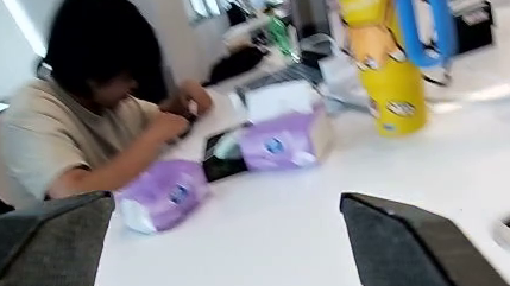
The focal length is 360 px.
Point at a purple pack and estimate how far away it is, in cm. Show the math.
Pixel: (161, 198)
Edge pixels: (126, 224), (200, 167)
Span in pixels = sqrt((200 - 126)**2 + (224 - 167)**2) = 93 px
True span ~ 14.0 cm
Distance = focal length * true span / span in pixels = 360 * 14.0 / 93 = 54.2 cm
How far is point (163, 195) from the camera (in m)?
0.521
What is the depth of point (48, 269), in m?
0.067
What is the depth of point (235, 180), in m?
0.584
